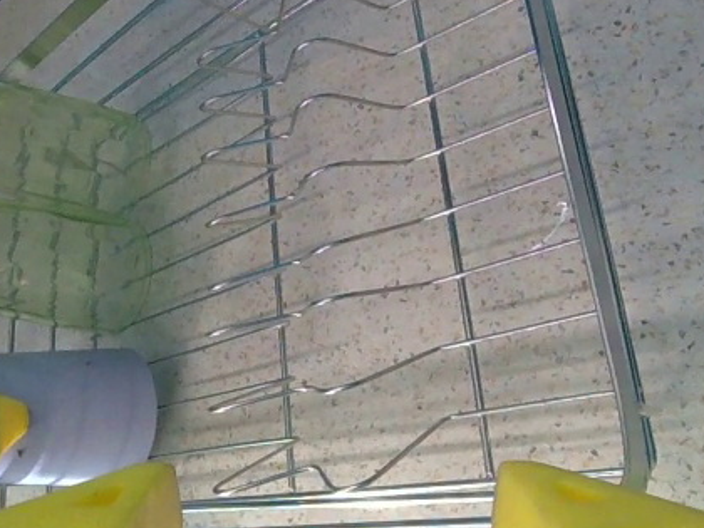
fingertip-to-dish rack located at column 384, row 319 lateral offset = 2.8 centimetres to the right
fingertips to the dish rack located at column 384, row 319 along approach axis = 22.4 centimetres
